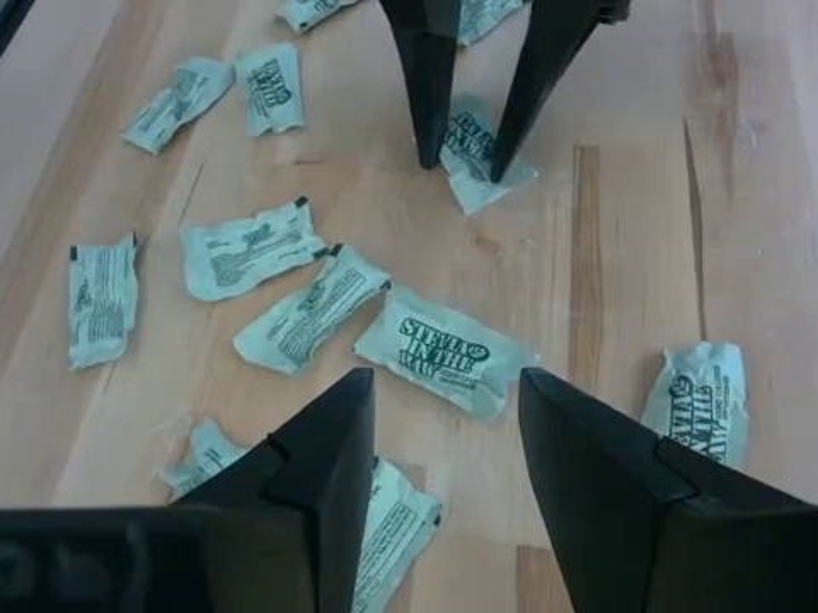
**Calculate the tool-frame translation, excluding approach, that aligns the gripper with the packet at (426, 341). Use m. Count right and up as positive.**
(-0.003, -0.026)

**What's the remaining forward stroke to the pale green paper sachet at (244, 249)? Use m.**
0.125

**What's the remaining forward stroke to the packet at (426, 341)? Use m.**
0.084

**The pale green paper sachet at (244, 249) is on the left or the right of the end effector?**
left

